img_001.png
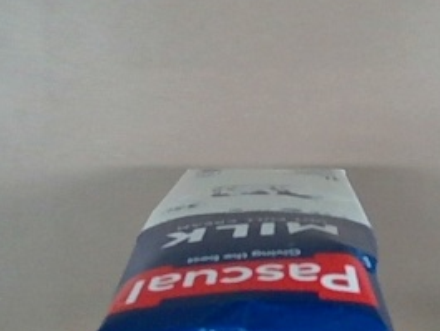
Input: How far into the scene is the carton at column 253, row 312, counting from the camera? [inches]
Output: Approx. 4.7 inches.
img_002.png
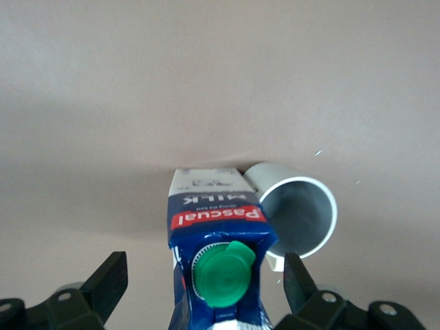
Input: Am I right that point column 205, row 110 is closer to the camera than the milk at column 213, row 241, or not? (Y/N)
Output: N.
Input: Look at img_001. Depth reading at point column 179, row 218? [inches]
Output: Approx. 7.4 inches.
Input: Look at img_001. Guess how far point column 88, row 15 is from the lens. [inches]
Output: Approx. 15.4 inches.
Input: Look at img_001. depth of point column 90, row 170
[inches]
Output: Approx. 15.8 inches.
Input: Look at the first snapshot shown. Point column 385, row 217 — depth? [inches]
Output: Approx. 15.4 inches.
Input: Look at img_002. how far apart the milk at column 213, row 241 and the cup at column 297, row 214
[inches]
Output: Approx. 6.6 inches.
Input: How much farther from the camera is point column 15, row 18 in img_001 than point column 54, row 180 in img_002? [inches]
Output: 3.5 inches.
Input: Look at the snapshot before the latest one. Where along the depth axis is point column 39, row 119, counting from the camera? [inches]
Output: Approx. 15.8 inches.
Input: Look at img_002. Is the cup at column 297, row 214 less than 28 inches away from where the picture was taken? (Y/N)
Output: Y.
